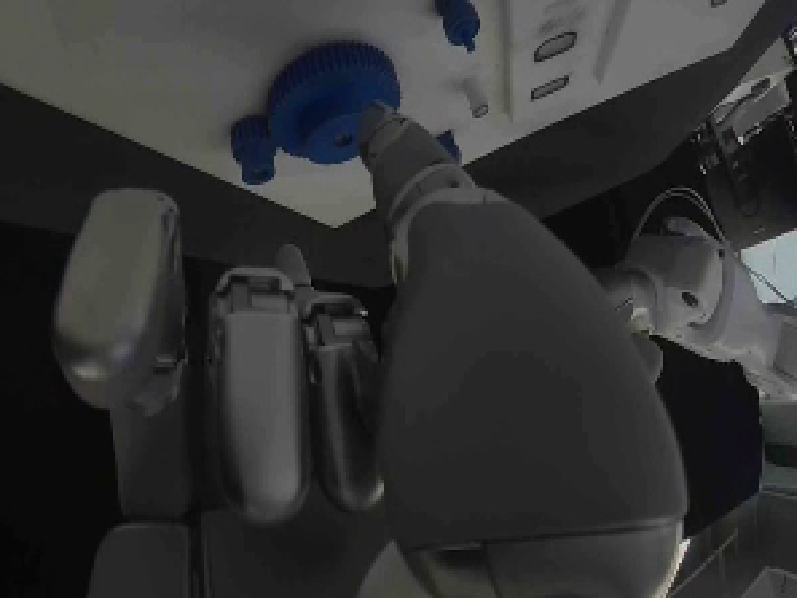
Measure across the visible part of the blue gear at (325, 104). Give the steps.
True span ≈ 5.1 cm
Endpoints: (287, 148), (376, 48)
Span in the image = √((376 - 287)² + (148 - 48)²) = 134 px
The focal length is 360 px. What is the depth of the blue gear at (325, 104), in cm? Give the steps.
Depth = focal length × true span / span in the image = 360 × 5.1 / 134 = 13.7 cm
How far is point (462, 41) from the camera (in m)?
0.123
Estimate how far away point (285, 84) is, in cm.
13.1
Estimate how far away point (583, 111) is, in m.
0.259
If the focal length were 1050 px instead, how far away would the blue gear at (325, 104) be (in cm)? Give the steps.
Depth = focal length × true span / span in the image = 1050 × 5.1 / 134 = 40.0 cm
